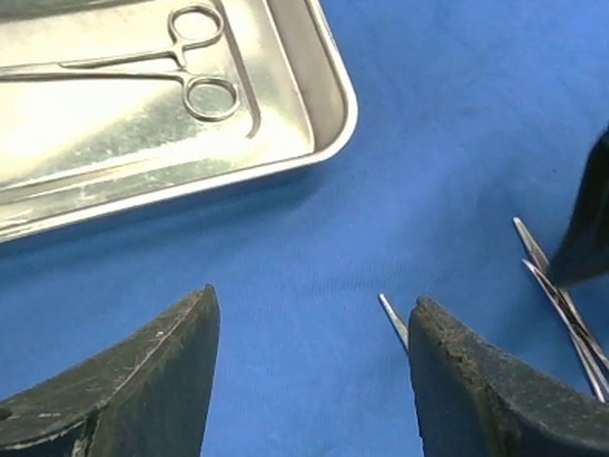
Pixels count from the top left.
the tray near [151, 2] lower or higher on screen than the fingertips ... Higher.
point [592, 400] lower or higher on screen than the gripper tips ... Lower.
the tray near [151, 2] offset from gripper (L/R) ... Left: 9 cm.
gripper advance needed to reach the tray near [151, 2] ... 21 cm.
